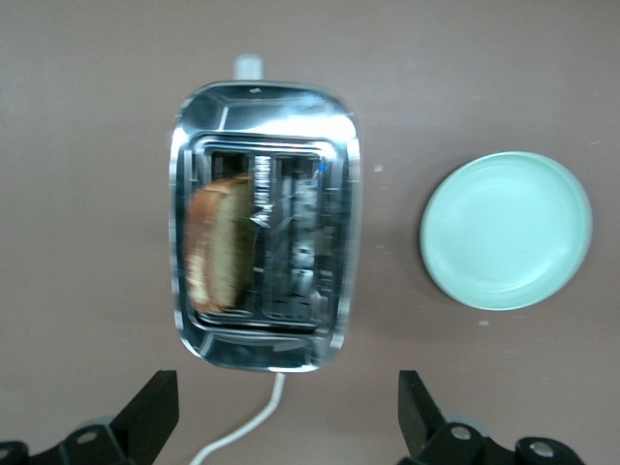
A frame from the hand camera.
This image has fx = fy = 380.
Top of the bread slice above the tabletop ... 22.6 cm
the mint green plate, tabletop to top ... 2.2 cm
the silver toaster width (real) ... 15.8 cm
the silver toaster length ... 24.1 cm
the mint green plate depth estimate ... 47.3 cm
